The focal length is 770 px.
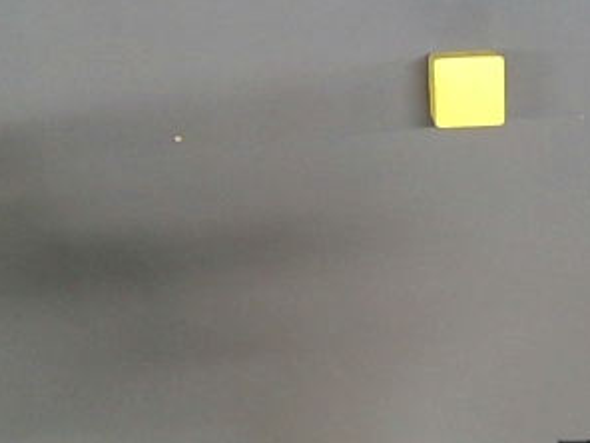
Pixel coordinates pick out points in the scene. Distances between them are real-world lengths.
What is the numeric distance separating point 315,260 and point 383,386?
4.97 inches

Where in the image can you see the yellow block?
[469, 88]

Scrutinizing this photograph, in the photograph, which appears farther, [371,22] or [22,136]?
[22,136]

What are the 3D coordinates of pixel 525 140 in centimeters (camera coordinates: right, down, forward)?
(17.9, -6.3, 58.2)

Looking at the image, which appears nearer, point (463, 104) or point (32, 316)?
point (463, 104)

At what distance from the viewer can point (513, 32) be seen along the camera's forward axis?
1.829ft

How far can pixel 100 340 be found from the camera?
673 millimetres

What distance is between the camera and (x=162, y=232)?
63.7 cm

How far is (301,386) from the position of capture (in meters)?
0.67

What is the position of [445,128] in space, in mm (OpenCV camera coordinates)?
(117, -72, 586)

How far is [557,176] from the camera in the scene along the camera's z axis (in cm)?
58.7

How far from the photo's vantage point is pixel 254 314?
65.1 cm

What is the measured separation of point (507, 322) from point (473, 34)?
0.778ft

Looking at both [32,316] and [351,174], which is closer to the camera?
[351,174]

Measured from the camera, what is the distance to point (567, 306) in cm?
62.0

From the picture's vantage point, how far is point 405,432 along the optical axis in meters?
0.67

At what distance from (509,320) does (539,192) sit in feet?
0.36

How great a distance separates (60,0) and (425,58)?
0.28 m
